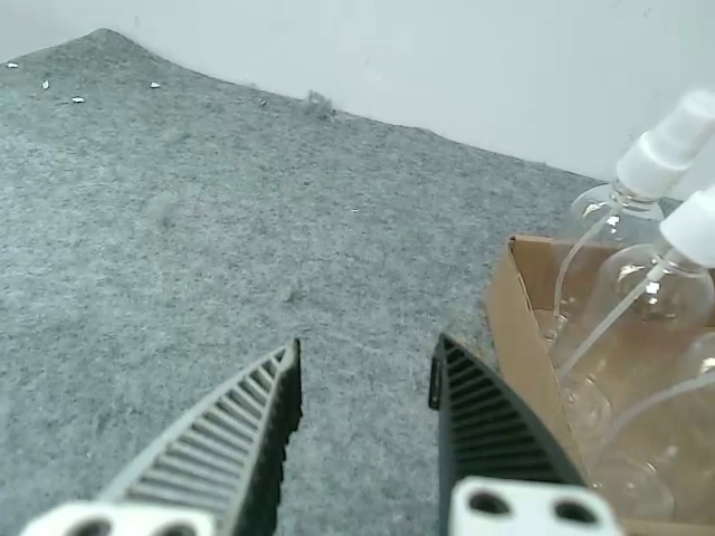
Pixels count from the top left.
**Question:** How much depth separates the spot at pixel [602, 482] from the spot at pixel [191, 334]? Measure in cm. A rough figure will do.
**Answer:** About 4 centimeters

